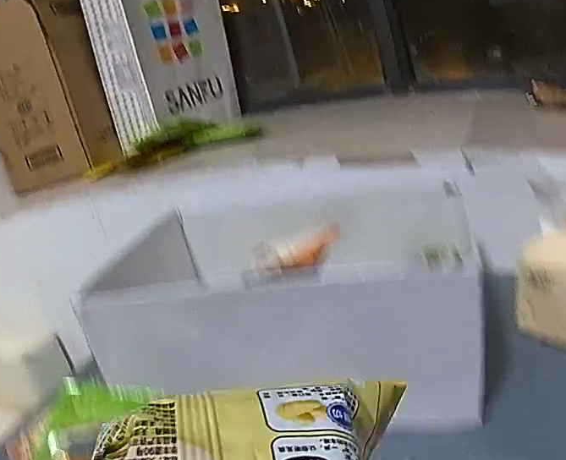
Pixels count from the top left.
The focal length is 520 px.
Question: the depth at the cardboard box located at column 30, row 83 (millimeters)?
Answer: 880 millimeters.

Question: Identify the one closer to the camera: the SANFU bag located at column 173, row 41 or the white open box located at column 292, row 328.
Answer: The nearer one is the white open box.

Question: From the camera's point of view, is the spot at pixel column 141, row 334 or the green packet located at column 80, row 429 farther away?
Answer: It would be the spot at pixel column 141, row 334.

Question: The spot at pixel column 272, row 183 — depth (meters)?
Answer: I'd say 0.610 meters.

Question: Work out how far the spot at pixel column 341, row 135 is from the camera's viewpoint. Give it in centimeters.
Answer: It's 70.1 centimeters away.

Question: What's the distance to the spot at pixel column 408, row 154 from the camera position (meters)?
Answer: About 0.540 meters.

